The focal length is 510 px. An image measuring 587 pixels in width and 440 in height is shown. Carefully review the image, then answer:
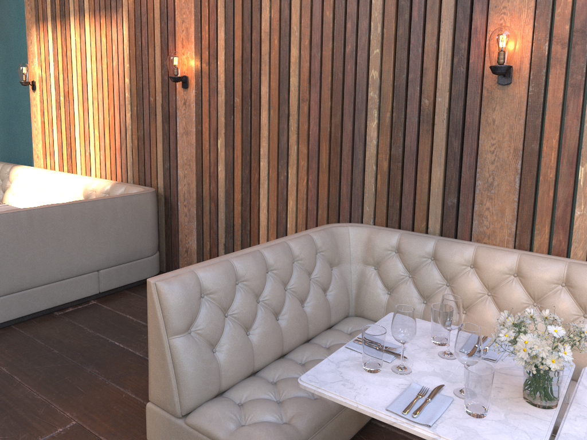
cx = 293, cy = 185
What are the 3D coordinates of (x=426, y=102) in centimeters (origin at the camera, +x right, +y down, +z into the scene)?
(84, -53, 321)

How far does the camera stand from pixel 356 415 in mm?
2465

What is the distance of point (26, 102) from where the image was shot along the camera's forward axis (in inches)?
254

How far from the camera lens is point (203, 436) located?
2166 mm

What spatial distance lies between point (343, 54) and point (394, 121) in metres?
0.62

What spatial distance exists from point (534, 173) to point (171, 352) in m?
2.16

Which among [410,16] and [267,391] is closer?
[267,391]

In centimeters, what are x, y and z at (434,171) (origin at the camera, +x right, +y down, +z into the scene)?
(90, -9, 323)

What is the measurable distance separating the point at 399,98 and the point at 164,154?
2447 mm

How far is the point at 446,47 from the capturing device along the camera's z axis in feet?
10.2

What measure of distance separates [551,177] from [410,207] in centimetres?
87

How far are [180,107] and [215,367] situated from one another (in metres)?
2.84

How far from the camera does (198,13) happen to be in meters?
4.35

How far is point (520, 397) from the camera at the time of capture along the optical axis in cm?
173

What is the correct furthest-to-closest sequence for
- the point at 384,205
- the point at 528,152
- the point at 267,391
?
the point at 384,205
the point at 528,152
the point at 267,391

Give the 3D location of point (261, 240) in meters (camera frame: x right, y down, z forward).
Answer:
(-0.26, 0.45, 4.19)

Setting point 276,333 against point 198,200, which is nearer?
point 276,333

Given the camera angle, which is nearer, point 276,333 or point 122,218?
point 276,333

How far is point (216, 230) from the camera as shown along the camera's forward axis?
4.50 m

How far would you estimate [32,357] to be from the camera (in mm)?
3290

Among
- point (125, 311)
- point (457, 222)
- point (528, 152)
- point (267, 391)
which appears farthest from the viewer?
point (125, 311)

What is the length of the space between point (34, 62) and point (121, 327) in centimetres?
394

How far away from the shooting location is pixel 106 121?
17.5ft
